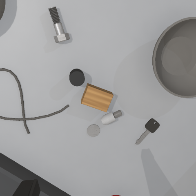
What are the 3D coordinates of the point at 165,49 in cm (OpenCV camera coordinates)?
(10.7, -7.7, 38.5)

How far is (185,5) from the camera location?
1.233 ft

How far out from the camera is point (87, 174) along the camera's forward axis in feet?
1.413

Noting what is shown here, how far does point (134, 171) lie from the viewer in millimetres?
439

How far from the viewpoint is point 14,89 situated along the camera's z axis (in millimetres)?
382

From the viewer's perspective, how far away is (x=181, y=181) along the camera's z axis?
45.6 centimetres

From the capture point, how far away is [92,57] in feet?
1.253

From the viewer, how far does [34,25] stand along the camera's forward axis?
36.2cm

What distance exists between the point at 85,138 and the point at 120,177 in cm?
10.0

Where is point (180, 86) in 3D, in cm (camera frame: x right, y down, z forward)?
(13.2, -1.8, 38.6)

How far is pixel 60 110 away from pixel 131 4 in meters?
0.194

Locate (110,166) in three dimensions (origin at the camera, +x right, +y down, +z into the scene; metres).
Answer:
(0.022, 0.119, 0.432)

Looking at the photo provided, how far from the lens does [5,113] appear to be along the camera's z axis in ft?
1.278

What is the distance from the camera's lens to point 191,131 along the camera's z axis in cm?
43.2
